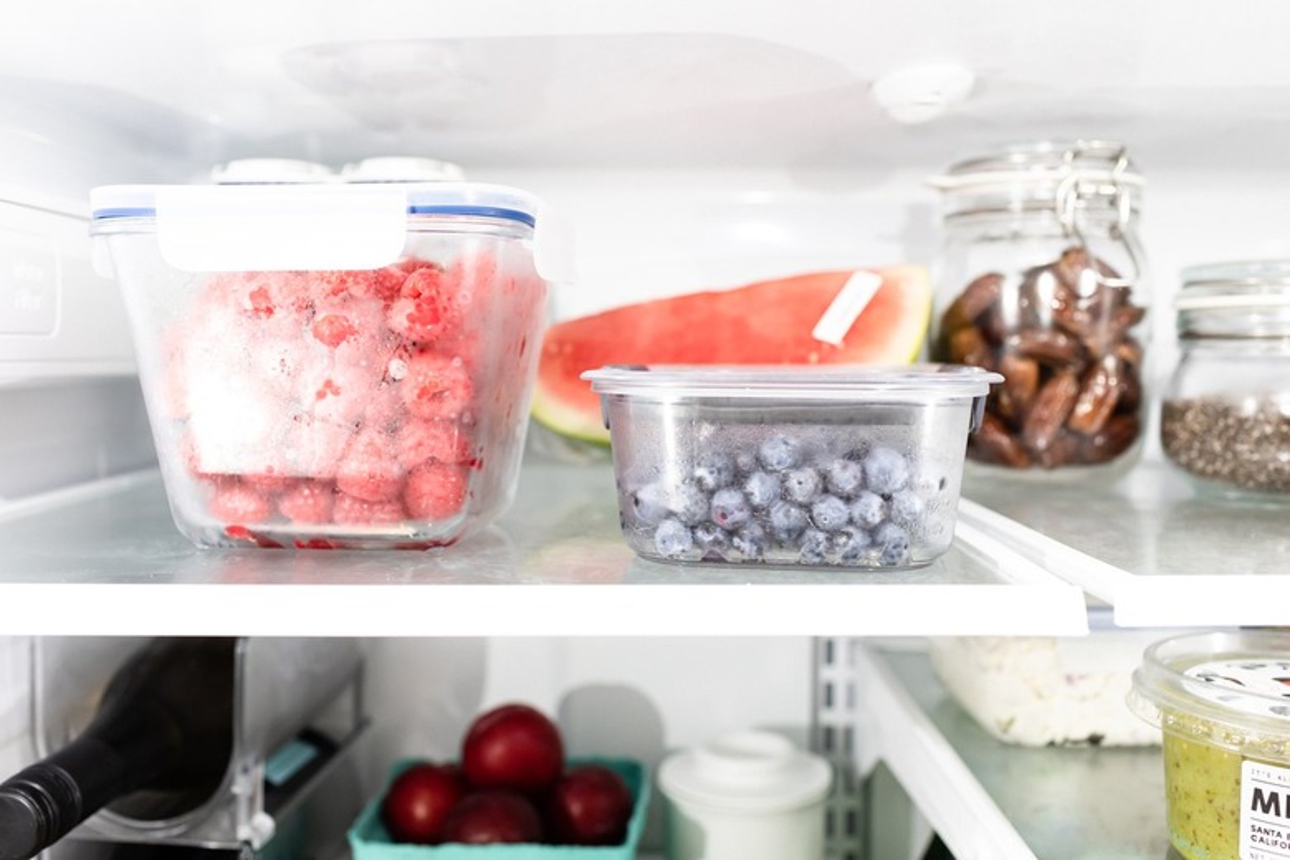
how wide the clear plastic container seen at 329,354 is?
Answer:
16.5 cm
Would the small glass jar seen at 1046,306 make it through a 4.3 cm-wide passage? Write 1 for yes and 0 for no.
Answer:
0
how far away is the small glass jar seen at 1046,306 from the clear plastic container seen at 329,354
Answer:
32.7 cm
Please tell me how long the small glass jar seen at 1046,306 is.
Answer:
14.9 cm
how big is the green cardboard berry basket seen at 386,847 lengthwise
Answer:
13.6 cm
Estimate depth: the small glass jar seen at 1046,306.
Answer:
77.2 cm
